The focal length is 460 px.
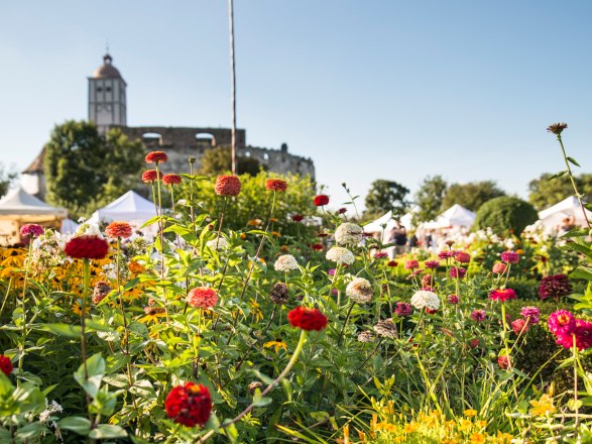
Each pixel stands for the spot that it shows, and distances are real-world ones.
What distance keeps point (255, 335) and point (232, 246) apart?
678 millimetres

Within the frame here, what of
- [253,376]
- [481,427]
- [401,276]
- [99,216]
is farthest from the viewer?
[99,216]

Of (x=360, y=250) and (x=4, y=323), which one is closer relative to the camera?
(x=4, y=323)

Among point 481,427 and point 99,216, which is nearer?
point 481,427

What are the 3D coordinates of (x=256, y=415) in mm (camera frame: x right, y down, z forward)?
(-178, 882, 2123)

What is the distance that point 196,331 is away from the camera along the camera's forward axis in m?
1.83

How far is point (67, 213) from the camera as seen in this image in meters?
17.8

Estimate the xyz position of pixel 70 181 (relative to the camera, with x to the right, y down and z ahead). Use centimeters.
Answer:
(-1594, -289, 3359)

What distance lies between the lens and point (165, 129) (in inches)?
1937

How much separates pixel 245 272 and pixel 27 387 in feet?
3.75

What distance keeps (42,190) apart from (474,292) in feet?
164

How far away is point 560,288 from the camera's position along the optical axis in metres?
2.53

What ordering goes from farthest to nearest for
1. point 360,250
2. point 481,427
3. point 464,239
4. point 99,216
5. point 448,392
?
point 99,216
point 464,239
point 360,250
point 448,392
point 481,427

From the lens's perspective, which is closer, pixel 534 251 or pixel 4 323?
pixel 4 323

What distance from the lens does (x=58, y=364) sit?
2271 mm

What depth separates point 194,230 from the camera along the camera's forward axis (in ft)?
6.82

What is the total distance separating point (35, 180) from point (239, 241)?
5038cm

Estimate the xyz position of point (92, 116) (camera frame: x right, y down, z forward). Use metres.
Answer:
(-30.40, -15.77, 70.86)

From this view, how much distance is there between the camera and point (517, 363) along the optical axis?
3457 mm

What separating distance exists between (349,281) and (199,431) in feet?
4.32

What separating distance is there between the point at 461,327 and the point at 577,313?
1.27 m

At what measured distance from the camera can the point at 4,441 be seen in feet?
4.75

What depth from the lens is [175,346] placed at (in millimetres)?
1934
